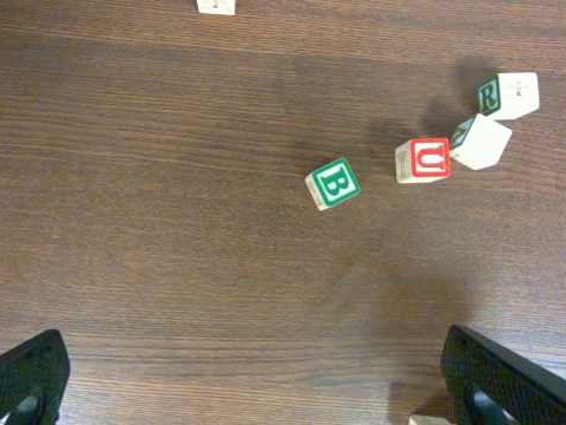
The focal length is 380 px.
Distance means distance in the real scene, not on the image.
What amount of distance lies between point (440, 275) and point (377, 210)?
75mm

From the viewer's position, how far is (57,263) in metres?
0.30

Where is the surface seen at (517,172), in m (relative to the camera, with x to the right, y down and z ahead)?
(0.201, -0.034, 0.341)

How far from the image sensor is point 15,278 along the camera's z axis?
0.977 ft

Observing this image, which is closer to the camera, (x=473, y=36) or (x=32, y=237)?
(x=32, y=237)

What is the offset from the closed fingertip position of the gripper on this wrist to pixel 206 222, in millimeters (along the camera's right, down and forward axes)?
(-56, -26, 220)

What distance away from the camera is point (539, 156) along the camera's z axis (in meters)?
0.34

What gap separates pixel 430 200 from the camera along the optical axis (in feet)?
1.09

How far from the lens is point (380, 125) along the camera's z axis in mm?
334

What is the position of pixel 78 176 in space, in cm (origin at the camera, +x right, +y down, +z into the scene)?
(-17.1, -3.0, 30.8)

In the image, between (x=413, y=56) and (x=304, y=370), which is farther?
(x=413, y=56)

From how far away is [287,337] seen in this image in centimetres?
31.4

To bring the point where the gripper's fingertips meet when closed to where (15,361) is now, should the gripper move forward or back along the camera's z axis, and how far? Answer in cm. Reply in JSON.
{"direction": "back", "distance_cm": 2.3}

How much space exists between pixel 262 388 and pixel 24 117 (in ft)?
0.99

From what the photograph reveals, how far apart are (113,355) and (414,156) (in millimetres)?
286

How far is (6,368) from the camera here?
0.07 metres

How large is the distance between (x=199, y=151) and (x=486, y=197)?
0.810ft

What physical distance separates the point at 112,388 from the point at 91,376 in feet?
0.07

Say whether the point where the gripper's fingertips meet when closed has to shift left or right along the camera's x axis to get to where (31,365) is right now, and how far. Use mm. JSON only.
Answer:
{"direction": "left", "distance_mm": 45}

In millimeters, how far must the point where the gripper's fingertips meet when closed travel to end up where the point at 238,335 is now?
227

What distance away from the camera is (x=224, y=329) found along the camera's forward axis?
1.015 ft

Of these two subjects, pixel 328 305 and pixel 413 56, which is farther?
pixel 413 56

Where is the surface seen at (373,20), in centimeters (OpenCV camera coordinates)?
(7.9, -16.8, 34.1)

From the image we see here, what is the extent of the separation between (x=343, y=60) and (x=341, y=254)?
167 mm

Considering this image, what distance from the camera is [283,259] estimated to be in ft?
1.04
